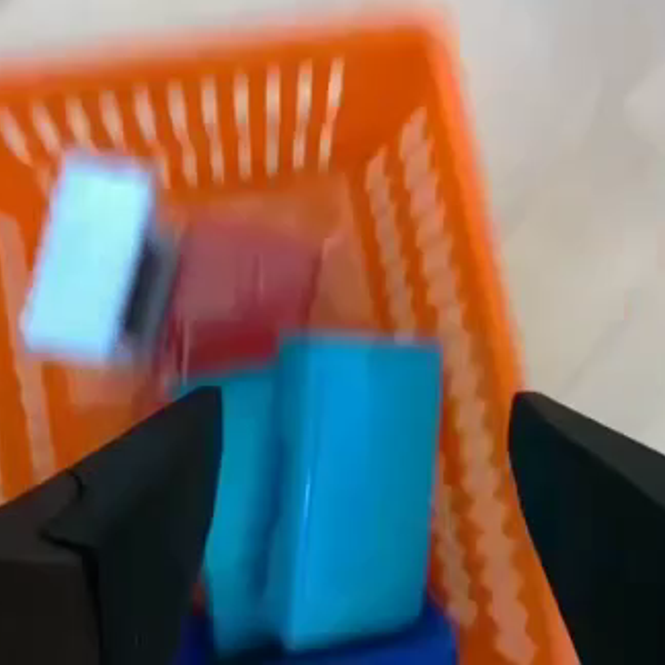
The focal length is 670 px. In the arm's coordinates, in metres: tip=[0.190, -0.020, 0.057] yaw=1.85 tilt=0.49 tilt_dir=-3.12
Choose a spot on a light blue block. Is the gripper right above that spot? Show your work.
Light blue block: at (358, 409)
Going straight down, the gripper lands at: (336, 412)
Gap right in the picture ≈ 0.005 m
Gap up in the picture ≈ 0.001 m
Picture right, in the arm's axes = (cos(yaw), sin(yaw)) = (cos(1.85), sin(1.85)) = (-0.276, 0.961)
Picture up, in the arm's axes = (-sin(yaw), cos(yaw)) = (-0.961, -0.276)
Move = gap right * picture right + gap up * picture up = 0.005 * (-0.276, 0.961) + 0.001 * (-0.961, -0.276) = (-0.002, 0.005) m
New position = tip + move = (0.190, -0.020) + (-0.002, 0.005) = (0.188, -0.015) m
Length of the move = sqrt((-0.002)^2 + 0.005^2) = 0.005 m
Lined up (within 0.02 m)? 0.005 < 0.02, so yes
